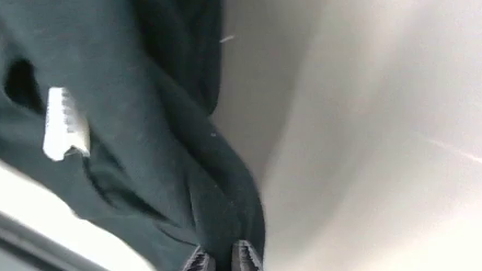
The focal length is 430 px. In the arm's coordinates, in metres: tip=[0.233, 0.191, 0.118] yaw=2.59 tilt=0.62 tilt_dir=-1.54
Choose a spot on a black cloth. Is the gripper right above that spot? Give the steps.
Black cloth: pixel (105, 8)
Spot straight below the gripper: (302, 156)
Gap right in the image ≈ -0.059 m
Gap up in the image ≈ 0.077 m
Image right, in the arm's axes = (cos(yaw), sin(yaw)) = (cos(2.59), sin(2.59)) = (-0.852, 0.524)
Image up, in the arm's axes = (-sin(yaw), cos(yaw)) = (-0.524, -0.852)
Move = gap right · image right + gap up · image up = -0.059 · (-0.852, 0.524) + 0.077 · (-0.524, -0.852) = (0.010, -0.097) m
Goal = tip + move = (0.233, 0.191) + (0.010, -0.097) = (0.243, 0.094) m
Length of the move = √(0.010² + (-0.097)²) = 0.098 m
Lined up (within 0.02 m)? 0.098 ≥ 0.02, so no
